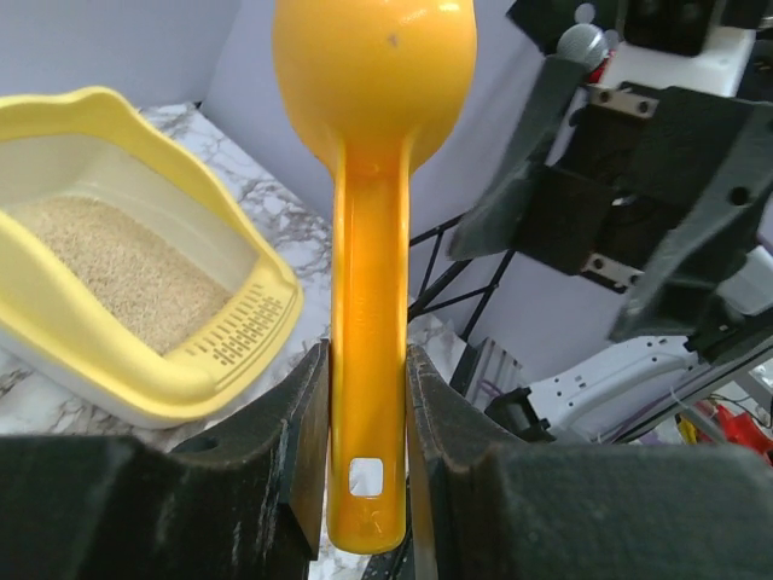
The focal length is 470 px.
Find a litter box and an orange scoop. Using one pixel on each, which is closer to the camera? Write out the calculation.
Litter box: pixel (146, 295), depth ≈ 54.7 cm
Orange scoop: pixel (375, 73), depth ≈ 11.6 cm
Depths: 11.6 < 54.7
Closer: orange scoop
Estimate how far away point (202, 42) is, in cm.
83.1
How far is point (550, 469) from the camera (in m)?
0.033
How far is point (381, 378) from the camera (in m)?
0.130
